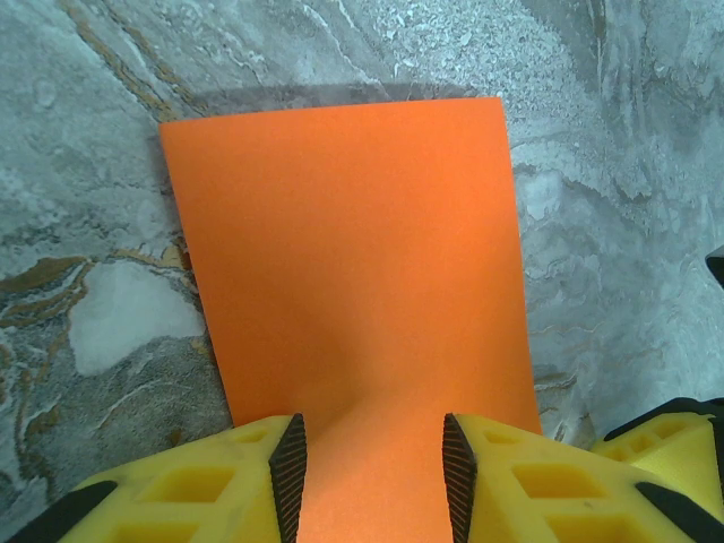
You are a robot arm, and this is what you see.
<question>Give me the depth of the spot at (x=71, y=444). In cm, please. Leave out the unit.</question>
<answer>7.2</answer>
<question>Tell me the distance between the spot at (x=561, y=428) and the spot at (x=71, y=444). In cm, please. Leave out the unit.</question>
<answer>15.6</answer>
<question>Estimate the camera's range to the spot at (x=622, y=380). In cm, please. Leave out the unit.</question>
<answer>19.7</answer>
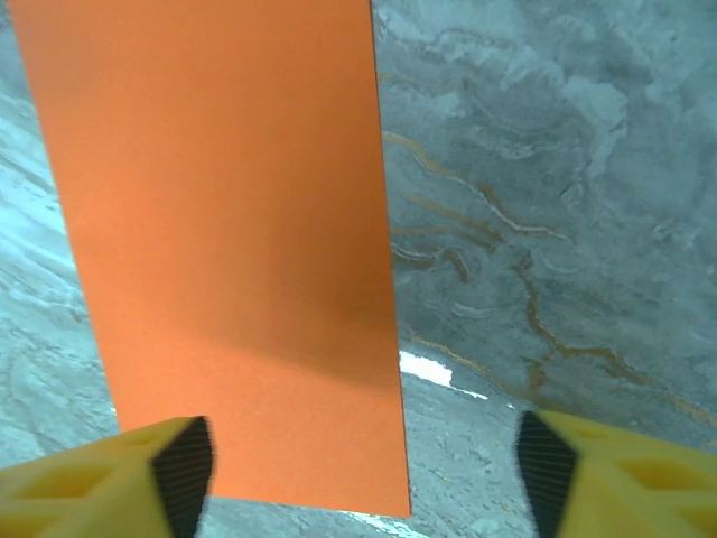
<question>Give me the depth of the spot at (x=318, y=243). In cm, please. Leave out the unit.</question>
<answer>10.7</answer>
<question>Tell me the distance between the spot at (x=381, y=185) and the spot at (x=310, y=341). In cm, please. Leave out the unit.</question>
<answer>4.4</answer>
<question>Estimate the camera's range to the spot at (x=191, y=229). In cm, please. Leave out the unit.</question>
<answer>11.7</answer>
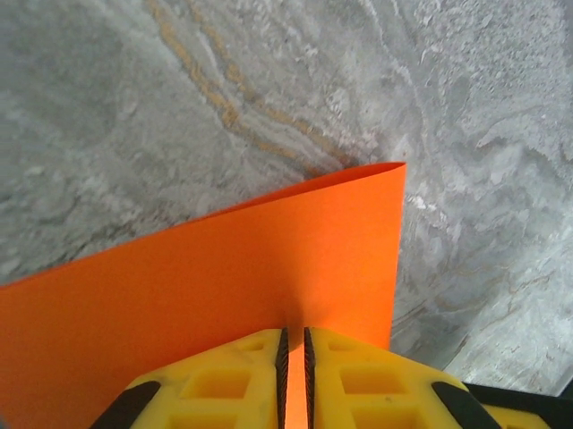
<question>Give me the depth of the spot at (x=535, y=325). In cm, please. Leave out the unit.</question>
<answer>24.0</answer>
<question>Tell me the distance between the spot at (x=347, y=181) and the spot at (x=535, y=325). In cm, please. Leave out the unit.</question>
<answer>23.3</answer>
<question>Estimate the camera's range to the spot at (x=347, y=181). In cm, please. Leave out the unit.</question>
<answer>8.8</answer>
